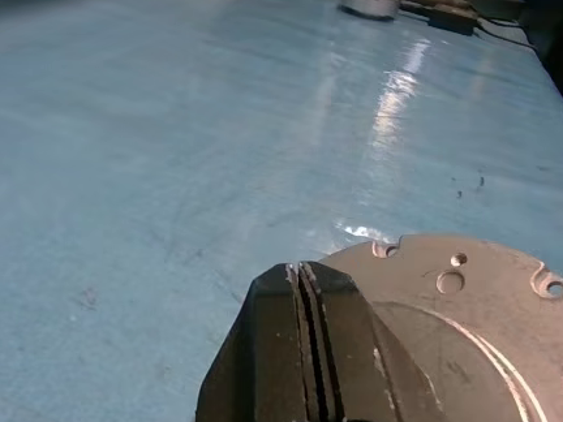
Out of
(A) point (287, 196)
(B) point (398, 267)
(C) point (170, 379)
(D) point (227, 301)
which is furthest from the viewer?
(A) point (287, 196)

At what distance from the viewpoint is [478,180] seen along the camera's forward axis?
0.363m

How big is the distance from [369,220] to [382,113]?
6.56 inches

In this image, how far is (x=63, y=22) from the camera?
1.491 feet

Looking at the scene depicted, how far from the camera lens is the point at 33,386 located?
163 mm

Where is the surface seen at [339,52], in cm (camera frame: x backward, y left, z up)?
(-55.1, -6.1, 16.8)

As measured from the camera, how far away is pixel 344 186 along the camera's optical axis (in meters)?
0.314

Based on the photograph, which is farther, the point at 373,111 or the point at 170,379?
the point at 373,111

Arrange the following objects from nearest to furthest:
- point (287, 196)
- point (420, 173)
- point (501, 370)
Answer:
point (501, 370)
point (287, 196)
point (420, 173)

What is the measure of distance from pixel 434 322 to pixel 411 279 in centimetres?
1.2

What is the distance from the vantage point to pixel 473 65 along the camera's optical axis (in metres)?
0.640

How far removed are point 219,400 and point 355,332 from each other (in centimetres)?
2.2

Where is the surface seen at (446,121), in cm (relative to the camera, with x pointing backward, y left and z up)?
(-44.6, -13.9, 7.6)

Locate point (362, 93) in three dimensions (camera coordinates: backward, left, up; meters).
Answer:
(-0.461, -0.071, 0.104)

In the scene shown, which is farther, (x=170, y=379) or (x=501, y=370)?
(x=170, y=379)

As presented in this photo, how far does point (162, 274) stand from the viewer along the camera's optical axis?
21.8cm

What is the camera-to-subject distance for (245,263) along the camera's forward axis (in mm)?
236

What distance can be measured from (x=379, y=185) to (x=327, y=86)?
0.526 feet

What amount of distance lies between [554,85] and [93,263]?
2.074ft

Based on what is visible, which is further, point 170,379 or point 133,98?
point 133,98

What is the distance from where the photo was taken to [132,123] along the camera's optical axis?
0.322m

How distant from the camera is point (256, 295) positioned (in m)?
0.083

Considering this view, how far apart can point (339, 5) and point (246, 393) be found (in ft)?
2.557
